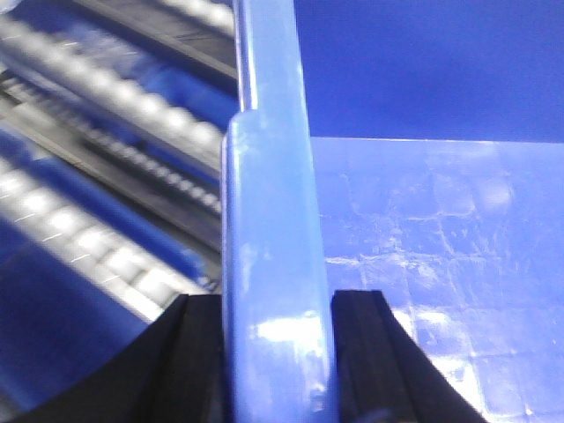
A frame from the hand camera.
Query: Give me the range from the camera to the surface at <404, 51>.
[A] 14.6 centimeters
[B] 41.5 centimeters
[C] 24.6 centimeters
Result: C
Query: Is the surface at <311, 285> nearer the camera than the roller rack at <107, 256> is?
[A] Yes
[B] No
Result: A
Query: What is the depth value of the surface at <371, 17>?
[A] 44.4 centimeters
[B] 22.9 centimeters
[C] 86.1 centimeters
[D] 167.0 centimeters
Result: B
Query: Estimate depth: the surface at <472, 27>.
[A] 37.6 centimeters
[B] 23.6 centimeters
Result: B
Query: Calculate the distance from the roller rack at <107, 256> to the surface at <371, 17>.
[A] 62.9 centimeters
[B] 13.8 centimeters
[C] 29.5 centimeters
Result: C
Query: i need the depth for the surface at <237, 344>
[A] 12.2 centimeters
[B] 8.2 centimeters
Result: B
